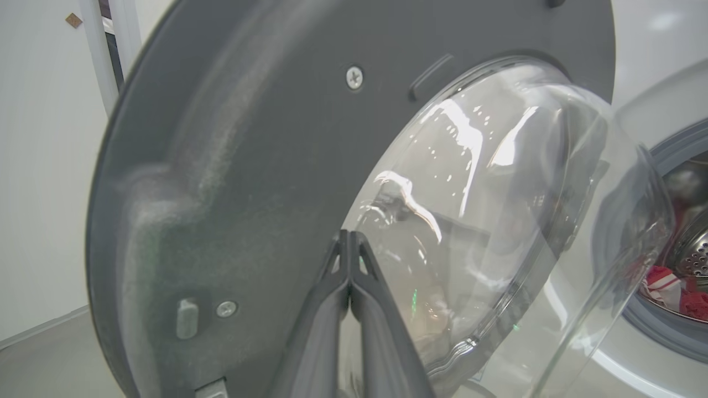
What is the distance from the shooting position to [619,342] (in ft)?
1.186

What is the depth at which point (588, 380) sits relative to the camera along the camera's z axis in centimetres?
39.0

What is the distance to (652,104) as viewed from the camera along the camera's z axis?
270mm

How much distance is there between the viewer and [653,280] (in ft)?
1.162

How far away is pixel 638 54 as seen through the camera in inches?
10.32
